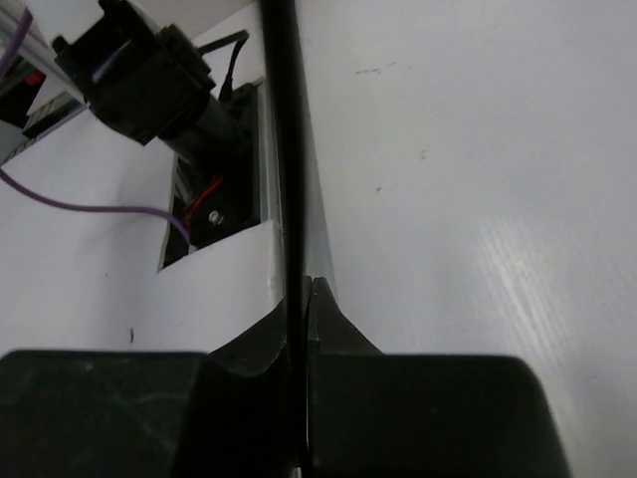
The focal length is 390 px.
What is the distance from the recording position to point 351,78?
36.9 cm

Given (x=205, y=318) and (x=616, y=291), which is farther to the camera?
(x=205, y=318)

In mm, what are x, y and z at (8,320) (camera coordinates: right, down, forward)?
(-366, 96, 443)

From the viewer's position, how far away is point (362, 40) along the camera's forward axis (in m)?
0.391

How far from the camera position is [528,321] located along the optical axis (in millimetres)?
198

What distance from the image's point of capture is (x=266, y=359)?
7.3 cm

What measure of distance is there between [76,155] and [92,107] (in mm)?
369

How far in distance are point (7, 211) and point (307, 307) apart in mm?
703

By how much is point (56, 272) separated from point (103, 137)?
0.224 meters

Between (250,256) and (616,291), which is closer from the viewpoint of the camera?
(616,291)

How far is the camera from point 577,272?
0.199 m

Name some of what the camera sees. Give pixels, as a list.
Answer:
- thin black cable (282,149)

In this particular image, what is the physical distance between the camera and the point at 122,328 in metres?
0.342

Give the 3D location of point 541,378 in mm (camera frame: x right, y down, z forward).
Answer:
(102, 68, 183)

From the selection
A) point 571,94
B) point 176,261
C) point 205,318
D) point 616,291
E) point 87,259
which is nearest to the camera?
point 616,291

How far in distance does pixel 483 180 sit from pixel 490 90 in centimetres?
8.1

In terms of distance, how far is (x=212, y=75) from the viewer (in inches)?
19.55

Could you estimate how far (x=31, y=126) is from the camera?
78.9 centimetres
